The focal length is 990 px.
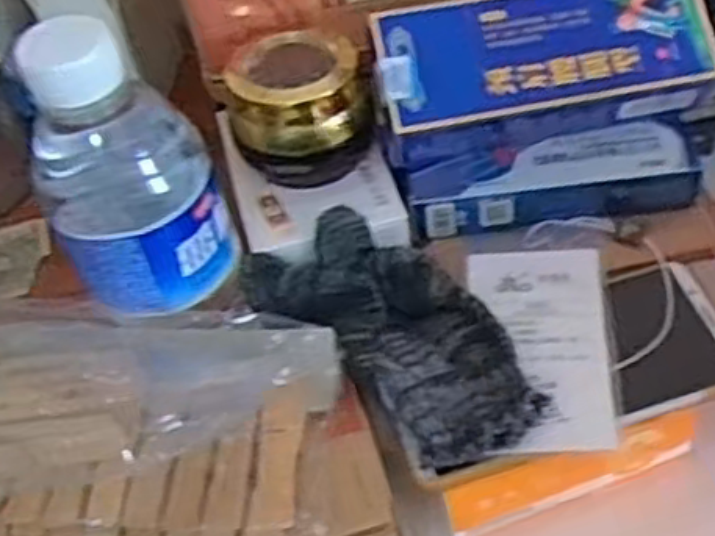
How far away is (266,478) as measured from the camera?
36.6 cm

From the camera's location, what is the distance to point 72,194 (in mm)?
370

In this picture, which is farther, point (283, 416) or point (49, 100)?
point (283, 416)

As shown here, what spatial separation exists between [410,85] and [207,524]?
204mm

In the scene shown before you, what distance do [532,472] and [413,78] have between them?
18.0cm

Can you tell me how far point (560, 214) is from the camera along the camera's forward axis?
0.468 m

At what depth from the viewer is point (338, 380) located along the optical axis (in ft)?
1.286

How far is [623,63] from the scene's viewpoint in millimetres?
437

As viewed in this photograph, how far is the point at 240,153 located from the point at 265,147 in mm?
18

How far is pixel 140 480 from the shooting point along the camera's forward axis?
1.220 ft

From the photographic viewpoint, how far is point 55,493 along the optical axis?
0.370 m

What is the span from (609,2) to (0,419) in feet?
1.020

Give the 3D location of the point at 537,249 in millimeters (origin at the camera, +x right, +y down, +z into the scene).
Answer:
(84, -9, 455)

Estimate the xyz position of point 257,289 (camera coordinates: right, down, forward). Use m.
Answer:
(-0.042, 0.009, 0.428)

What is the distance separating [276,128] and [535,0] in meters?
0.132

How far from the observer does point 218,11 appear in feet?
1.517

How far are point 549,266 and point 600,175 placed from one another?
5.0 centimetres

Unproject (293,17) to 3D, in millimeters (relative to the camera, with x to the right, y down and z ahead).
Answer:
(-30, -119, 476)

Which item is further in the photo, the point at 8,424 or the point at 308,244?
the point at 308,244

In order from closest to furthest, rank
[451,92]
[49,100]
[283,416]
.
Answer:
[49,100] → [283,416] → [451,92]

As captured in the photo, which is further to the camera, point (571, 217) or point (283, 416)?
point (571, 217)

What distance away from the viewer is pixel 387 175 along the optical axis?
468 millimetres

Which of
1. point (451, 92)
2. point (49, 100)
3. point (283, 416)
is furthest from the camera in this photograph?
point (451, 92)
